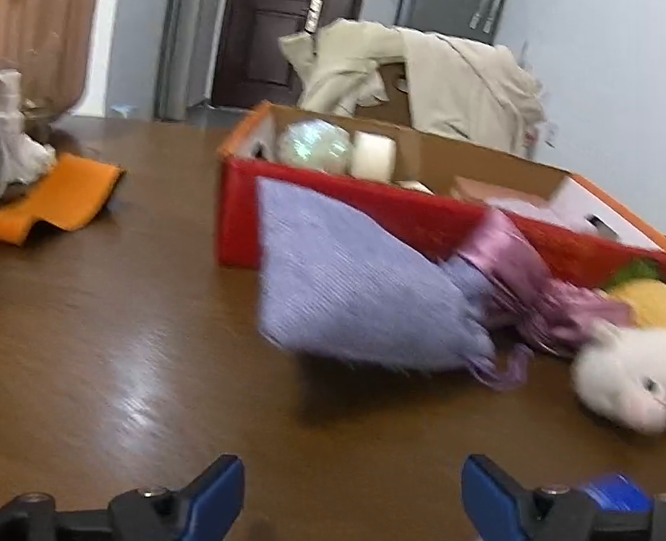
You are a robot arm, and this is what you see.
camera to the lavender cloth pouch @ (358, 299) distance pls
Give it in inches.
8.4 in

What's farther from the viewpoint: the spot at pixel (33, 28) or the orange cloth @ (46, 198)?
the spot at pixel (33, 28)

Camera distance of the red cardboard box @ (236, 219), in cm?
32.0 cm

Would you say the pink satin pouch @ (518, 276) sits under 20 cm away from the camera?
no

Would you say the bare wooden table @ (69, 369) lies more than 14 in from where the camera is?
no

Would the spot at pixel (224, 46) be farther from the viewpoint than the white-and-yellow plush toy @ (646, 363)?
yes

